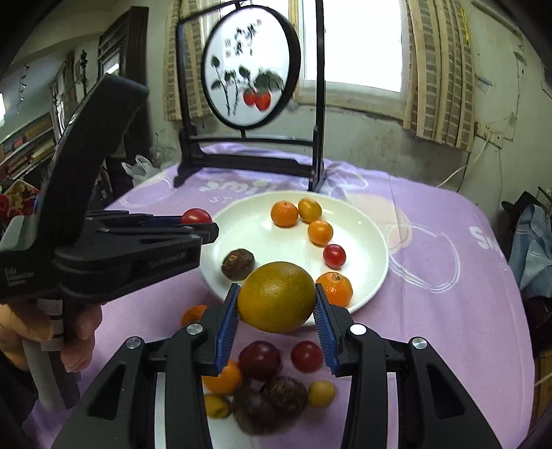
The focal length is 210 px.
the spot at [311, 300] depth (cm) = 10.1
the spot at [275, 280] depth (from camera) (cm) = 9.8
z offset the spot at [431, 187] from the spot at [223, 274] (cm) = 17.0
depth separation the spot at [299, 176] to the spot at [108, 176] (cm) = 97.8
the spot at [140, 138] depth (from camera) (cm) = 121.7
